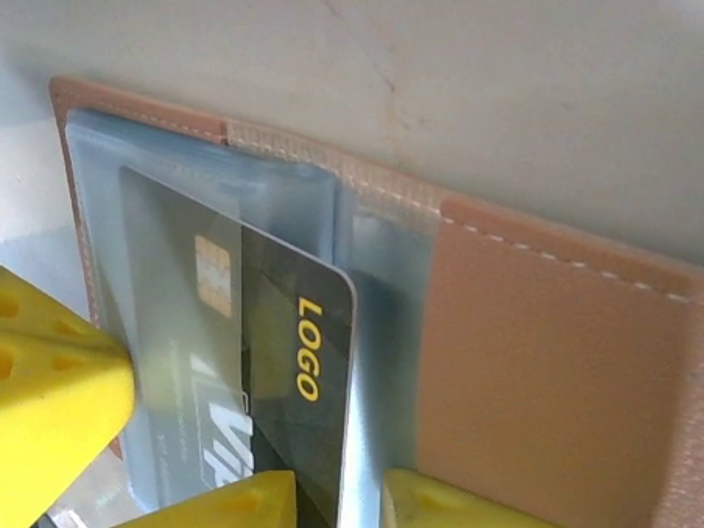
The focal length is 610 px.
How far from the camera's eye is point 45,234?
17.6 centimetres

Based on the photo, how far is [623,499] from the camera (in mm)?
68

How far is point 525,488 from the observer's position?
7.5cm

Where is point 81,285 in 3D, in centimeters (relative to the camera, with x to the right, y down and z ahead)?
(-7.5, 0.6, 16.8)

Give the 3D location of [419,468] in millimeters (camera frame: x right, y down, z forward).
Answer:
(10, 29, 87)

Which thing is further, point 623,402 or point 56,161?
point 56,161

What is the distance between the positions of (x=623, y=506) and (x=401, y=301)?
0.035m

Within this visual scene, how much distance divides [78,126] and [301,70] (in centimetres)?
5.0

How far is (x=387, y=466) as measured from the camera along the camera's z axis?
91mm

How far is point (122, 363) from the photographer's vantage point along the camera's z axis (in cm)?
12.0

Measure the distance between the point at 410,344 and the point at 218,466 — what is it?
47 mm

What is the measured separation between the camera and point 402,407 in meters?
0.085

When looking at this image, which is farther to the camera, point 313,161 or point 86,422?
point 86,422

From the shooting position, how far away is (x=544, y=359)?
0.228 ft

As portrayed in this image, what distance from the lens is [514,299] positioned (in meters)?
0.070

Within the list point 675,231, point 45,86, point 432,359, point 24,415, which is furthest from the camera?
point 45,86

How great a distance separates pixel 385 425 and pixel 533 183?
42mm

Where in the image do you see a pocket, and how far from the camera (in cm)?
[154, 329], 11.0 cm
